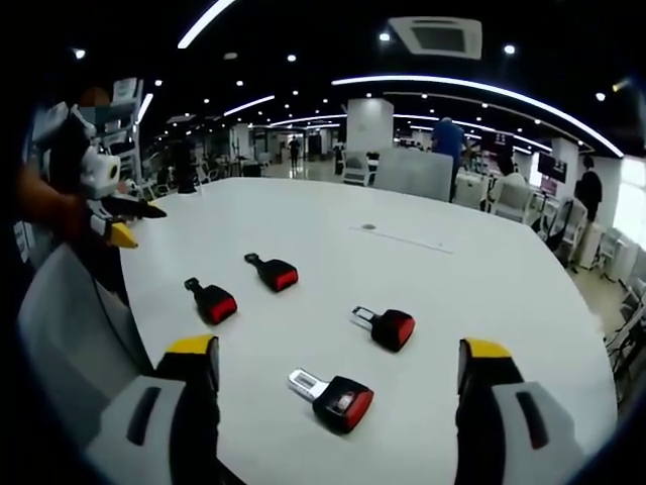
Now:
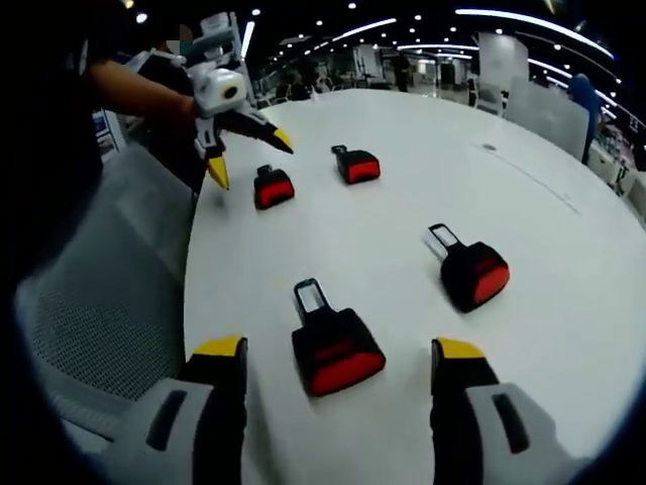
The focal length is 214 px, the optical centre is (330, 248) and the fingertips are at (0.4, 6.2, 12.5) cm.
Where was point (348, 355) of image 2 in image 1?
[355, 398]
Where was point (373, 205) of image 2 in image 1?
[302, 304]
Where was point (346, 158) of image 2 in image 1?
[265, 268]
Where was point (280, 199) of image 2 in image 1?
[227, 314]
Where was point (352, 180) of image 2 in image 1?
[279, 288]
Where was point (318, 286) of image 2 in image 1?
[304, 371]
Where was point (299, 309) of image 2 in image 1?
[300, 391]
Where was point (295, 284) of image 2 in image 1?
[287, 376]
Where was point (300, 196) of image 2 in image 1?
[241, 309]
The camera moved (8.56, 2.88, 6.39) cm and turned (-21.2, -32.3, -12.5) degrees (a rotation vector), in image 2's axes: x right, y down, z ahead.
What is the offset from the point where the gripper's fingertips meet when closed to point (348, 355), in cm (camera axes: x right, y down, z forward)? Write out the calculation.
Match in image 1: (355, 398)
Lens distortion: too large to triangulate
Depth by eye ≈ 10.7 cm
Right of the camera ≈ 1.0 cm
Down from the camera ≈ 5.9 cm
Offset = (right, down, depth) - fingertips = (1.0, 5.9, 10.7) - (0.4, 6.2, 12.5) = (0.6, -0.3, -1.8) cm
Would the fingertips close on that exact spot? yes
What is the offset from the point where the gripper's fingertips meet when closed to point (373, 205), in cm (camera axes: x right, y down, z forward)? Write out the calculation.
Match in image 1: (302, 304)
Lens distortion: small
With the camera's turn undone = (302, 304) rotated by (21.2, 32.3, 12.5) degrees = (425, 230)
Disparity in x = 425 - 373 = 52 px
Pixels from centre = 425 - 330 = 95 px
Depth = (focal length × move right - pixels from centre × move ahead) / disparity = (214 × 8.56 - 95 × 6.39) / 52 = (1831.84 - 607.05) / 52 = 1224.79 / 52 = 23.6 cm
Right of the camera ≈ 4.9 cm
Down from the camera ≈ -4.9 cm
Offset = (right, down, depth) - fingertips = (4.9, -4.9, 23.6) - (0.4, 6.2, 12.5) = (4.5, -11.1, 11.1) cm
Would the fingertips close on that exact spot? no
